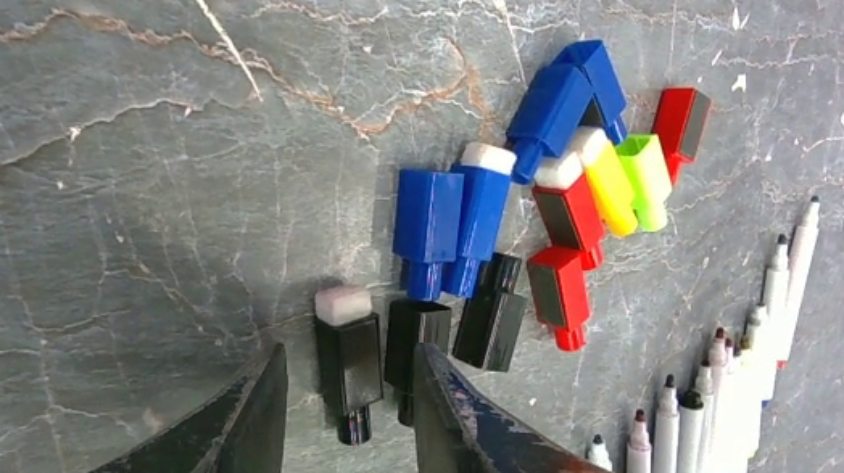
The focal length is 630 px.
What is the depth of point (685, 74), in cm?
22.4
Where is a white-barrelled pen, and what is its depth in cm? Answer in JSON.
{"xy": [667, 422], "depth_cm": 25.8}
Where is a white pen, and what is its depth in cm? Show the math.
Pixel: (801, 258)
Endpoints: (778, 360), (814, 197)
Size in pixels = √((814 − 778)² + (360 − 197)²) = 167 px
True size ≈ 8.1 cm
Depth = focal length × true size ÷ size in pixels = 630 × 8.1 ÷ 167 = 30.6 cm
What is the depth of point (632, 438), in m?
0.25
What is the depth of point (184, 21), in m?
0.12
